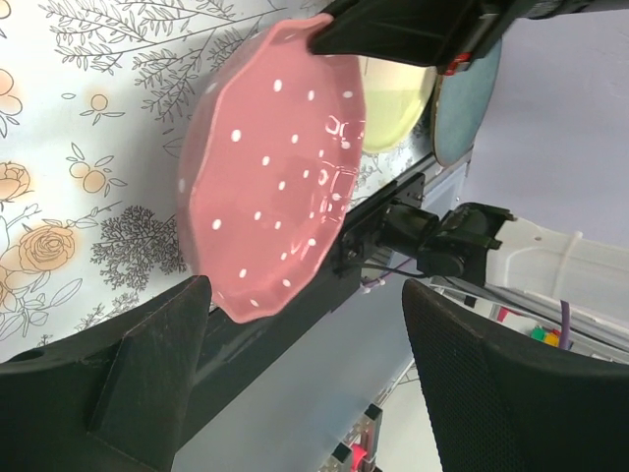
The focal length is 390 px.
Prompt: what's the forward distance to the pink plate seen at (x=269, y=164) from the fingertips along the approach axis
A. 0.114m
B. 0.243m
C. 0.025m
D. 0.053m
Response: A

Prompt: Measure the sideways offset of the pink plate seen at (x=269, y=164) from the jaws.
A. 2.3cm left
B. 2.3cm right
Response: A

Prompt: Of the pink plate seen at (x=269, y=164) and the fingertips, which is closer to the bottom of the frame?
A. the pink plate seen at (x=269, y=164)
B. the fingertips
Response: B

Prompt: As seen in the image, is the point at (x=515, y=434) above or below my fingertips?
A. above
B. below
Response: B

